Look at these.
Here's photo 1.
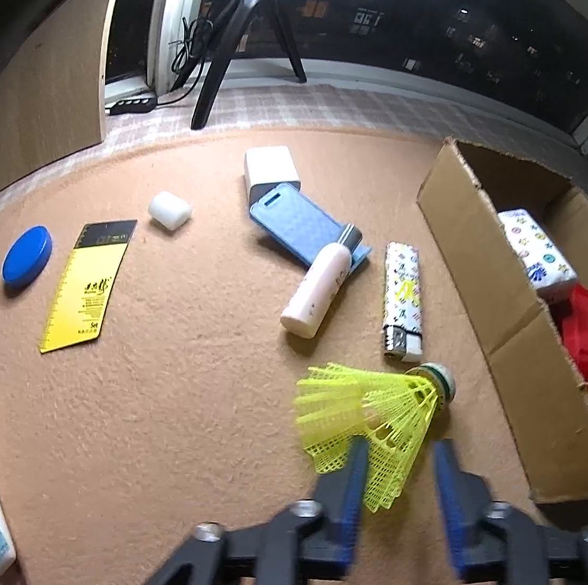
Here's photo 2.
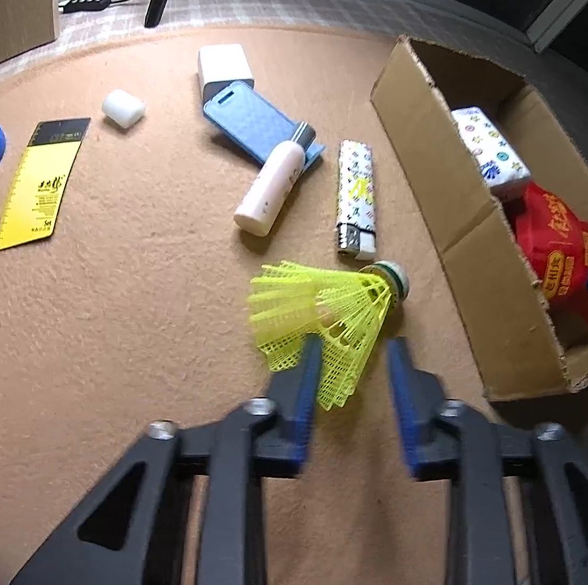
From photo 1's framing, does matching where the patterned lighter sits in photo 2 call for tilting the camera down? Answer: Yes
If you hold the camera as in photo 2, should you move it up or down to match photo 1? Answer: Up
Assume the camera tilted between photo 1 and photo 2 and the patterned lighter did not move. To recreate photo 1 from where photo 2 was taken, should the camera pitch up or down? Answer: Up
